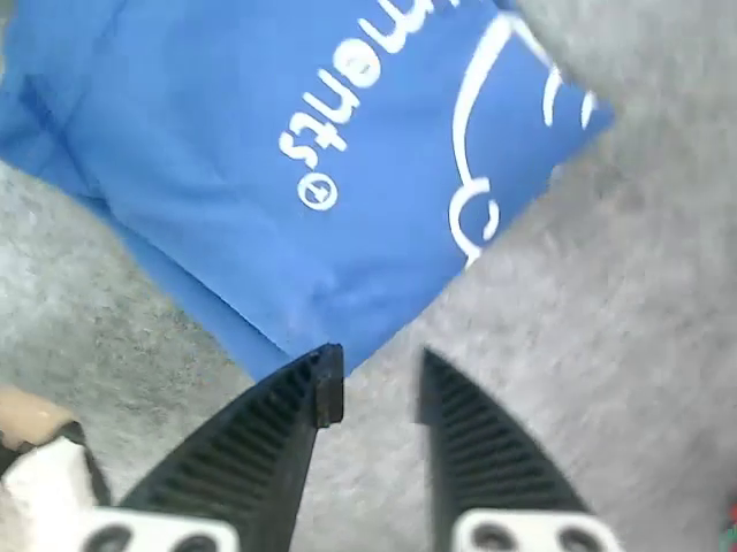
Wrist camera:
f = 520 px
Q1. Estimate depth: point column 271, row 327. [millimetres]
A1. 221 mm

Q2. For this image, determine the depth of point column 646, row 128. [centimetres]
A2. 18.9 cm

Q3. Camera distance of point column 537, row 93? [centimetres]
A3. 18.5 cm

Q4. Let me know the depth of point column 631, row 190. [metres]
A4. 0.197 m

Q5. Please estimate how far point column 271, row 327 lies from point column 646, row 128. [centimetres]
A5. 16.5 cm

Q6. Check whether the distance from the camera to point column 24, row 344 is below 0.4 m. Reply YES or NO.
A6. YES

